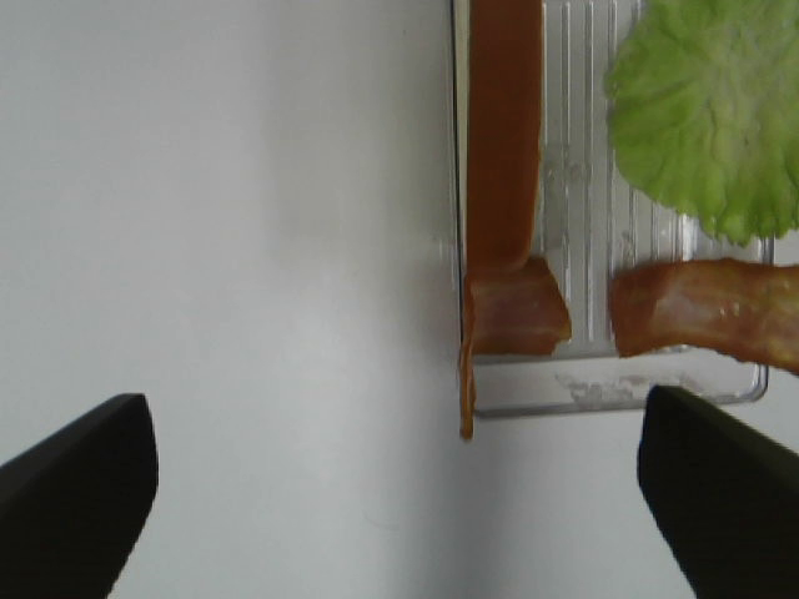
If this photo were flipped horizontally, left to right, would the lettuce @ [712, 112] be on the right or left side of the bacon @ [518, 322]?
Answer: left
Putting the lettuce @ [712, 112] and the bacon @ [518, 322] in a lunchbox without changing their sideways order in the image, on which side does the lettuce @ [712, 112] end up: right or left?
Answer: right
